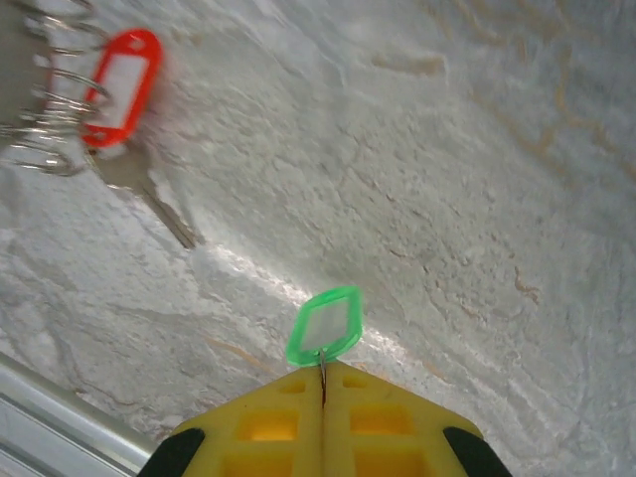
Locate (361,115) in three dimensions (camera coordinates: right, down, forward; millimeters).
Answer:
(15, -44, 138)

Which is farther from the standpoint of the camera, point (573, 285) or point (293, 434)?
point (573, 285)

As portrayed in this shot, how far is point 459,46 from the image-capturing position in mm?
128

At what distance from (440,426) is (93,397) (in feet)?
0.592

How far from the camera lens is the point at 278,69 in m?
0.139

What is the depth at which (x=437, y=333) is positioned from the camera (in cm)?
15.0

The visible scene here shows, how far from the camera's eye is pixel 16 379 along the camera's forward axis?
0.620ft

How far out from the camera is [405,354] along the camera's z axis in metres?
0.154

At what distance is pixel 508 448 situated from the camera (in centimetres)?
15.6

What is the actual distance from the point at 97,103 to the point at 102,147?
1.6cm

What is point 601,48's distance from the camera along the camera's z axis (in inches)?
4.81

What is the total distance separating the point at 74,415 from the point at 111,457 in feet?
0.092

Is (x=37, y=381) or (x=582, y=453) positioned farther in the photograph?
(x=37, y=381)

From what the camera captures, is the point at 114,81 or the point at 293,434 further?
the point at 114,81

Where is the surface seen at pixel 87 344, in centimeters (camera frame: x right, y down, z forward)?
(-10.6, 4.9, 17.7)

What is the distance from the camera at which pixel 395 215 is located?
143mm

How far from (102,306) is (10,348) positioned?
2.30 inches
